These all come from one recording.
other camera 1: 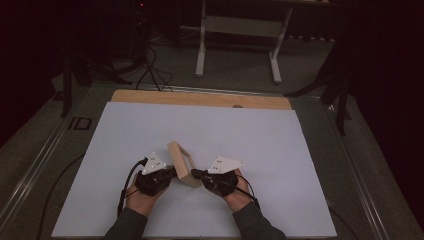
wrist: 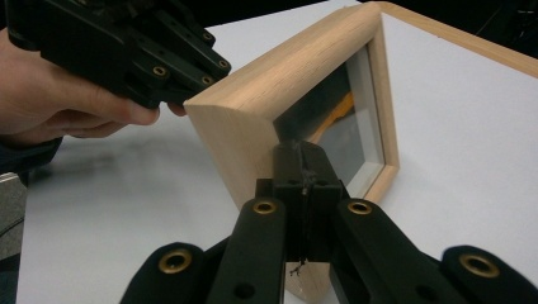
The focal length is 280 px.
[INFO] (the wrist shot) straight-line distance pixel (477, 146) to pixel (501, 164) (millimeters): 23
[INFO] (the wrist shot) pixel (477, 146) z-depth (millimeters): 236
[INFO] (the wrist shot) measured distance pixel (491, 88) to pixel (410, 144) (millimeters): 143
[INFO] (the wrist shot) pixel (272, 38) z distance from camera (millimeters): 394
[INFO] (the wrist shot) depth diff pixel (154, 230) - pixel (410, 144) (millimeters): -52
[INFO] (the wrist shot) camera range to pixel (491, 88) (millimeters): 296
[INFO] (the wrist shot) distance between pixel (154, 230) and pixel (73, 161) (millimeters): 111
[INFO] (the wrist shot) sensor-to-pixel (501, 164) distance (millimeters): 221
